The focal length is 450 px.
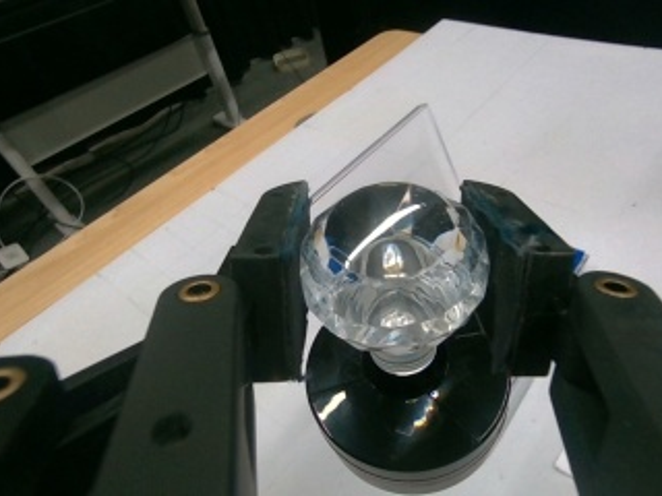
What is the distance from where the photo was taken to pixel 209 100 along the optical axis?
200.0cm

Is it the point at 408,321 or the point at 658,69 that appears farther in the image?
the point at 658,69

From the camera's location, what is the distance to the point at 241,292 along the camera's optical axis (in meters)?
0.081

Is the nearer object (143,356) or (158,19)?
(143,356)

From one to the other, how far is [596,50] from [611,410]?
53.7cm

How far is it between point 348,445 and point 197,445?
0.059 metres

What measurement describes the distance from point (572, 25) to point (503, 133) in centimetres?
49.0

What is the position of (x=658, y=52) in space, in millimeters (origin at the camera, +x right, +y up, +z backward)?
(341, 204, -441)

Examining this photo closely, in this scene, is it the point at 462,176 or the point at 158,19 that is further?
the point at 158,19

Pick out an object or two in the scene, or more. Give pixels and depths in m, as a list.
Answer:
- stamp (394, 271): 0.086 m

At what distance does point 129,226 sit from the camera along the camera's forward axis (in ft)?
1.416

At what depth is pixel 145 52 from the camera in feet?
5.203

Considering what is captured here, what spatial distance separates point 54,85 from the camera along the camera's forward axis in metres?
1.429

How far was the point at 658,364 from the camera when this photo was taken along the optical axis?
0.187 ft

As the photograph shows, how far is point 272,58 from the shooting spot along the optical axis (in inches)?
90.04

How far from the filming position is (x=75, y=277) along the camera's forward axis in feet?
1.293

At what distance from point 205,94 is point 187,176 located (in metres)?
1.652

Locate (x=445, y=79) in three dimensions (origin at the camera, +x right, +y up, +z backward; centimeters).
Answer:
(12.6, 18.5, -48.3)
